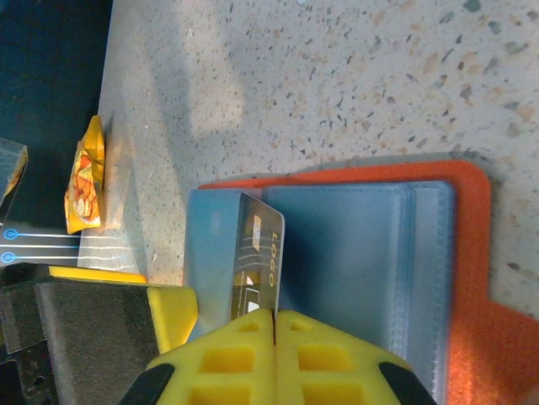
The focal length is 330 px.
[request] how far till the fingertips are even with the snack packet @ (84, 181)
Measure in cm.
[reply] 28.1 centimeters.
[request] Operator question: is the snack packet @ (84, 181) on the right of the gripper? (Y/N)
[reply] N.
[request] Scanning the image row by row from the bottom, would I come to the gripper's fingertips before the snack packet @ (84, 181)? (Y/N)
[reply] Y.
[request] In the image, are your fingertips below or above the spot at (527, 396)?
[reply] Above.
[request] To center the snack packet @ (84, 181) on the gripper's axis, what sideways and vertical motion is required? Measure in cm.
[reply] 21.7 centimeters left, 7.0 centimeters down.
